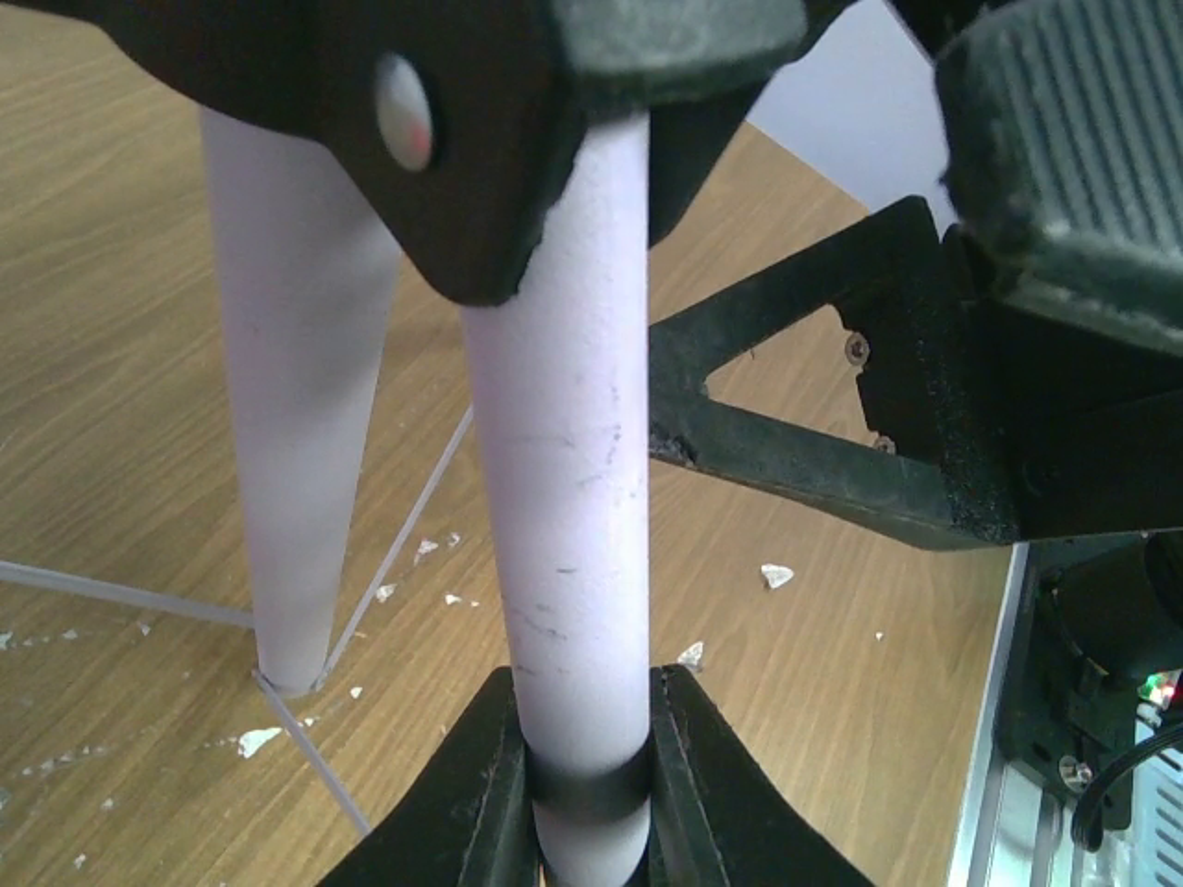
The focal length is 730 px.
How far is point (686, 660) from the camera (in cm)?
31.1
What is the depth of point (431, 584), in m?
0.289
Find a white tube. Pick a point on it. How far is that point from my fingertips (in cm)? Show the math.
Where the fingertips would meet: at (594, 711), depth ≈ 9.5 cm
White tube: at (557, 355), depth ≈ 5.4 cm
Forward = object depth - fingertip depth = 5.4 - 9.5 = -4.1 cm
Right of the fingertips ≈ -0.3 cm
Down from the fingertips ≈ -4.1 cm
Total distance = √(forward² + right² + down²) = √((-4.1)² + (-0.3)² + (-4.1)²) = 5.8 cm
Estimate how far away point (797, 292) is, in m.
0.119
